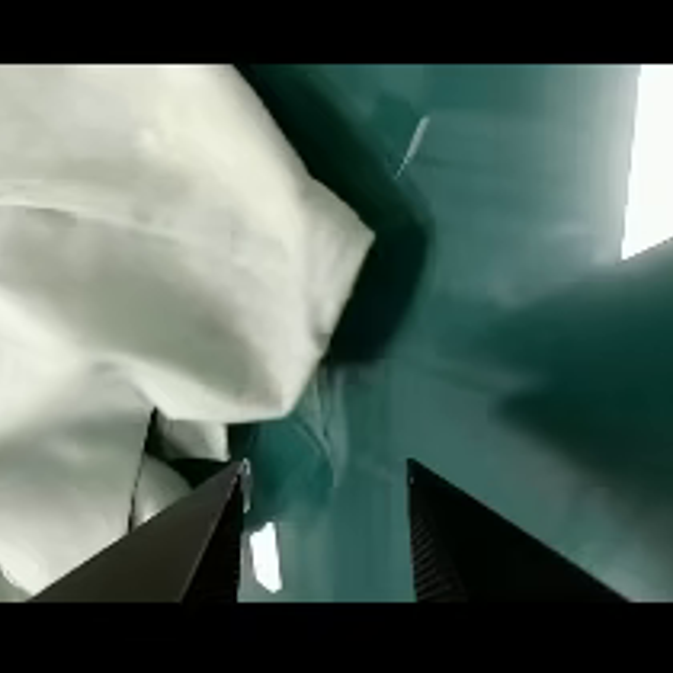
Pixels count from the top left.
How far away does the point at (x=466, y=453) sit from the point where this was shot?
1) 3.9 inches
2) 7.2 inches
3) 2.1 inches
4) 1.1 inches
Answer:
2
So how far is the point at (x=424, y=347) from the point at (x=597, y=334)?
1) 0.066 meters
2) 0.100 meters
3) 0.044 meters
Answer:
3
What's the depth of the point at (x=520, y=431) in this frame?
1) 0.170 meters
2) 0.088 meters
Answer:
1
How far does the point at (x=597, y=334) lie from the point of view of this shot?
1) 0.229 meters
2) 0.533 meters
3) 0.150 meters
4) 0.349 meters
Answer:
3
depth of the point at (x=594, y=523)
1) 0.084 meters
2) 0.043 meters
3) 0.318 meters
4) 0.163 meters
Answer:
4
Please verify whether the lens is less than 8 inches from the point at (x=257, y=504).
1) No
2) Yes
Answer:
1
